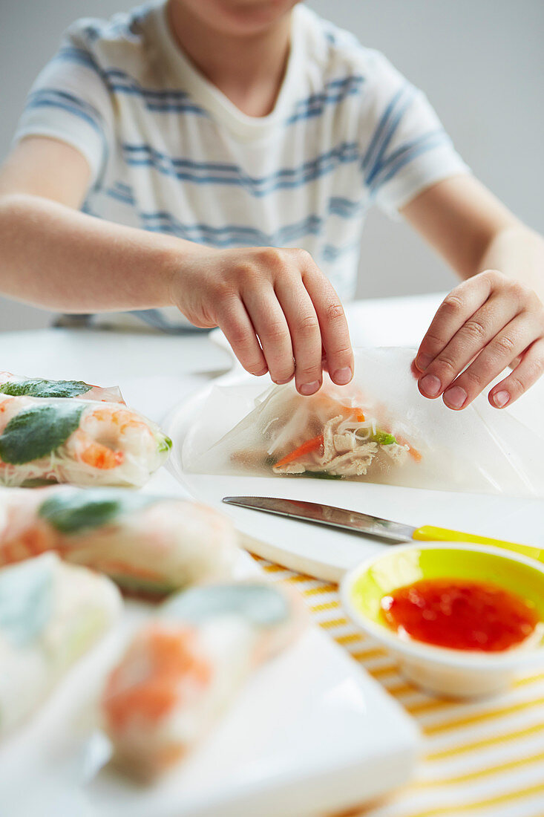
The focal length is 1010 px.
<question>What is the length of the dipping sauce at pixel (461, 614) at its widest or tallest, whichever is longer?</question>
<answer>68 mm</answer>
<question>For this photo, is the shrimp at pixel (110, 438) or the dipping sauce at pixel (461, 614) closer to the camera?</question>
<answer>the dipping sauce</answer>
